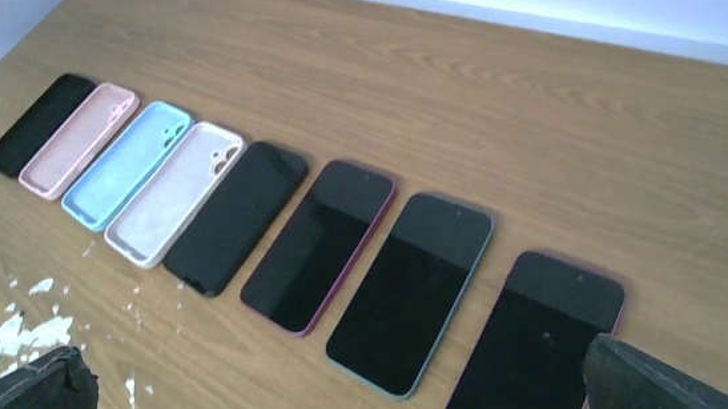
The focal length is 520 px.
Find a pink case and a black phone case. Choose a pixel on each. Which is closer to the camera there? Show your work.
Pink case: at (68, 152), depth ≈ 58.5 cm
Black phone case: at (65, 93), depth ≈ 65.0 cm
Compare the depths: 58.5 < 65.0
Answer: pink case
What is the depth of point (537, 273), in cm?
34.8
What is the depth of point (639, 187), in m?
0.37
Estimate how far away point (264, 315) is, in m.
0.40
